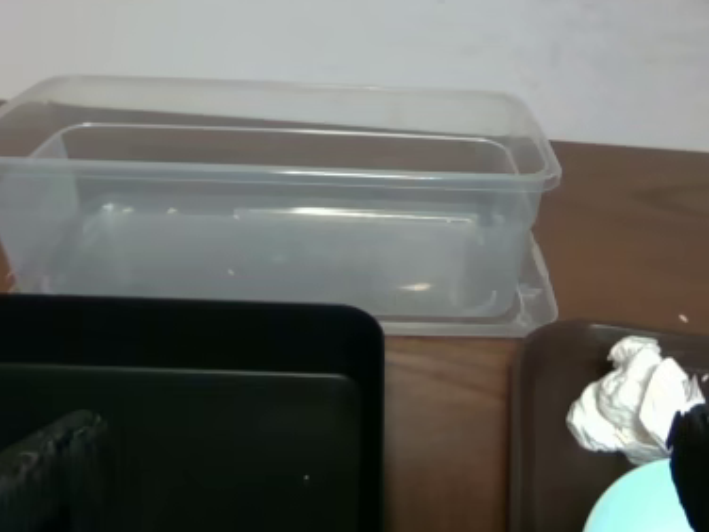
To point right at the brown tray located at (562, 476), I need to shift 7.9 centimeters to the right and 15.2 centimeters down.
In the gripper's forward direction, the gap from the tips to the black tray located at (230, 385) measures 17.6 centimeters.
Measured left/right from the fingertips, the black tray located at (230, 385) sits 8.1 centimeters to the left.
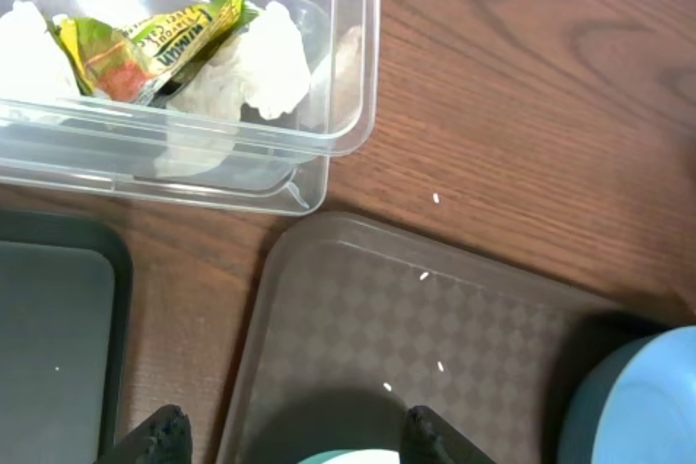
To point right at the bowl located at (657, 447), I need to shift 26.9 centimeters to the right and 20.1 centimeters down.
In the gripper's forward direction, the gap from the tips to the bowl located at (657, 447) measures 18.0 centimeters.
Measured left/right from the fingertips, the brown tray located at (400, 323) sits 6.8 centimeters to the right.
